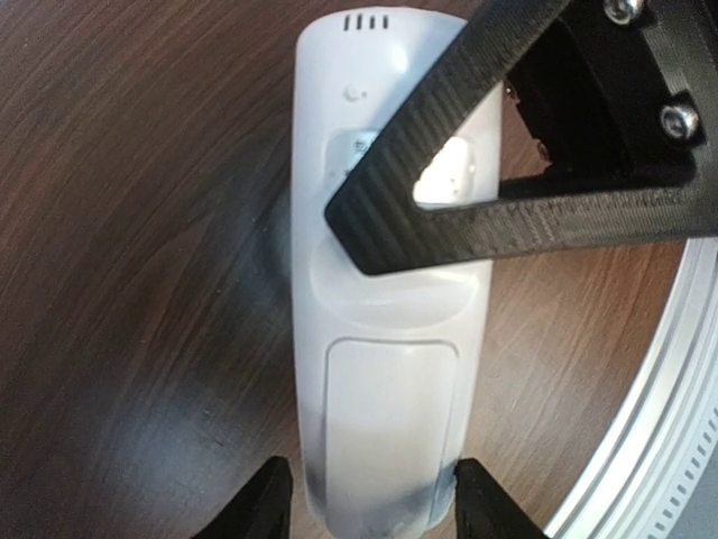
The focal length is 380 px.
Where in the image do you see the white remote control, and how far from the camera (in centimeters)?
[392,371], 7.4 centimeters

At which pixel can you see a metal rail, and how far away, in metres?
[663,414], 0.198 metres

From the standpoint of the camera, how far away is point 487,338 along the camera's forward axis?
19.4 cm

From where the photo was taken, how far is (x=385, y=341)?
0.07 m

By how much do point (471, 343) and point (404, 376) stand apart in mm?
16

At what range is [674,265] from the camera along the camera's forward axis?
0.21m

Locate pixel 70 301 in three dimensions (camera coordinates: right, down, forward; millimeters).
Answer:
(-179, 12, 177)

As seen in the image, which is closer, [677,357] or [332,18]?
[332,18]

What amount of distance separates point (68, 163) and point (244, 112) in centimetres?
12.7

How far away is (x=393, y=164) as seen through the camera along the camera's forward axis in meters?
0.06

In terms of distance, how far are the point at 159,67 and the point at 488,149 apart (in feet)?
0.79

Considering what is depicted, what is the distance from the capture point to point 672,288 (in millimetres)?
210

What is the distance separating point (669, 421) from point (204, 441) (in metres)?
0.30

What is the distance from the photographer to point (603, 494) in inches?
7.39

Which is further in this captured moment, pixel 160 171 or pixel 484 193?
pixel 160 171

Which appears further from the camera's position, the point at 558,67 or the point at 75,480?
the point at 75,480

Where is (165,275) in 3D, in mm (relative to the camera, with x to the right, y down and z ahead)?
(-110, -3, 184)

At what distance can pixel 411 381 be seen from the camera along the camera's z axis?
0.07m

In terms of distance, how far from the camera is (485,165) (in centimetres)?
6.5
